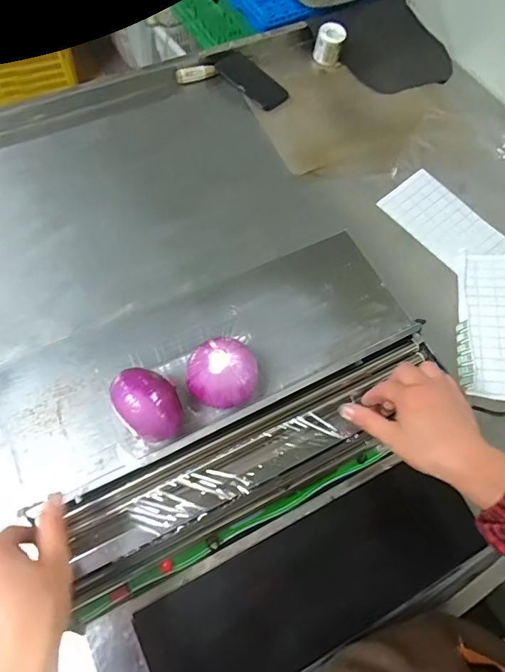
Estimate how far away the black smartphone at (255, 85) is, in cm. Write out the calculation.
Opposite edges: (220, 55), (281, 105)
True size parallel to the image plane ≈ 17.2 cm
Size in pixels = √((281 - 220)² + (105 - 55)²) = 79 px
Focal length ≈ 440 px
Distance from the camera = focal length · true size / size in pixels = 440 · 17.2 / 79 = 95.8 cm
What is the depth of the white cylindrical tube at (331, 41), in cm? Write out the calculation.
Opposite edges: (336, 22), (321, 66)
True size parallel to the image plane ≈ 10.6 cm
Size in pixels = √((336 - 321)² + (66 - 22)²) = 46 px
Distance from the camera = focal length · true size / size in pixels = 440 · 10.6 / 46 = 101.4 cm
